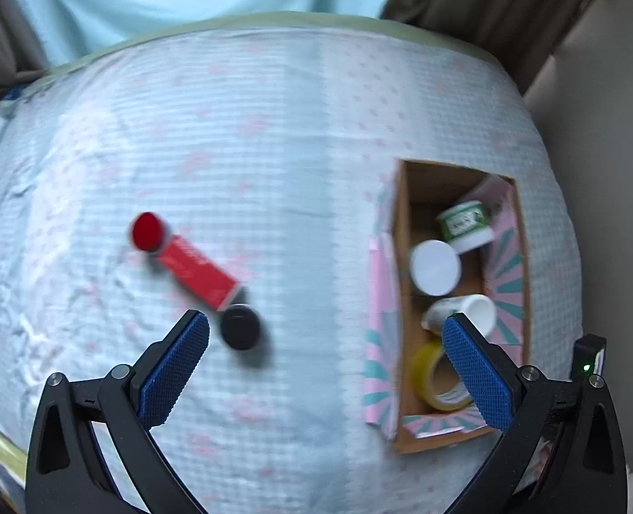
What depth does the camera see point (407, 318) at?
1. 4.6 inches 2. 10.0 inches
2
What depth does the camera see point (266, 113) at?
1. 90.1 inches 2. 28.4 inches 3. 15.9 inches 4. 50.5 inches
3
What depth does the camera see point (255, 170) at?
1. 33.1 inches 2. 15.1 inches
2
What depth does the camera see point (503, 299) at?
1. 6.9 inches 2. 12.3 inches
2
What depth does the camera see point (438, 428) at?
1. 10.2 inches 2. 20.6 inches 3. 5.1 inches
1
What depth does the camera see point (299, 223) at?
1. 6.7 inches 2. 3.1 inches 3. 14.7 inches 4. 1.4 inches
3
